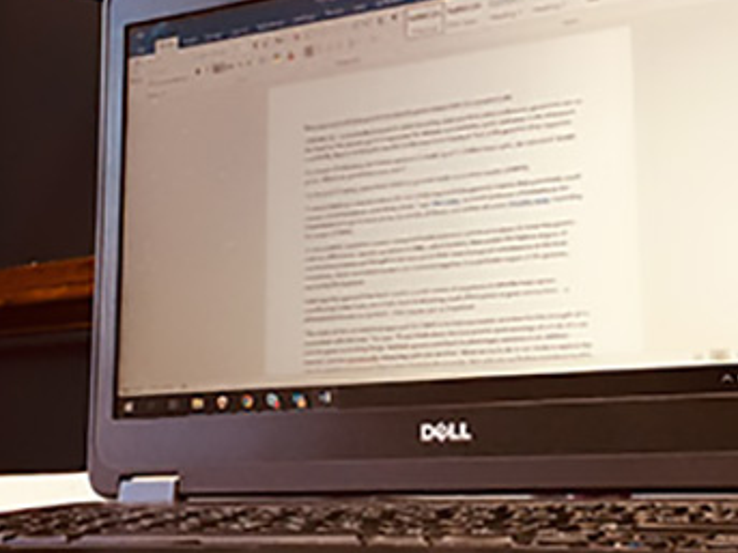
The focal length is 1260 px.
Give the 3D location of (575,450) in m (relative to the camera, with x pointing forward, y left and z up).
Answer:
(0.60, -0.10, -0.08)

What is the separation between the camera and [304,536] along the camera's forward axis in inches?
16.8

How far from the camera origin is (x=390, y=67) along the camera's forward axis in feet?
2.23

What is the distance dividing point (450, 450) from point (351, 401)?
2.5 inches

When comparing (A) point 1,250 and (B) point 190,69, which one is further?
(A) point 1,250

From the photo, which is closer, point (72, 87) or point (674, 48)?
point (674, 48)

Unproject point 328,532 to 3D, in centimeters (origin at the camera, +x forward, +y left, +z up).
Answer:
(43, 1, -9)

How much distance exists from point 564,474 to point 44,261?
125 centimetres

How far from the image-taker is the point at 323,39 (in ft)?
2.32

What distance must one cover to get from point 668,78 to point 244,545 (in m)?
0.32

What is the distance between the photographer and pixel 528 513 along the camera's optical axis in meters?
0.46

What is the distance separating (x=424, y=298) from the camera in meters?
0.65

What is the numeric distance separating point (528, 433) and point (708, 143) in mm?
164

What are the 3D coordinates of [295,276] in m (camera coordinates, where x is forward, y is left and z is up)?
(0.69, 0.04, 0.00)

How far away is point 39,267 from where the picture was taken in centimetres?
169

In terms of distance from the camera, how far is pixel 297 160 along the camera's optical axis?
2.29ft

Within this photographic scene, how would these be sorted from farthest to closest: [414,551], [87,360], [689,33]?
[87,360]
[689,33]
[414,551]

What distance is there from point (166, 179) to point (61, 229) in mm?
1011

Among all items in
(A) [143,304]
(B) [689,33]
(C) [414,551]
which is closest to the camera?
(C) [414,551]

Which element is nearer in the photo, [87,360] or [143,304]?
[143,304]

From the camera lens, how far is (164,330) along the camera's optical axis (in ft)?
2.38

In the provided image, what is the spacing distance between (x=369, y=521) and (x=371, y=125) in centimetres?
28

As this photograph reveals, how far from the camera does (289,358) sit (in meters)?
0.68
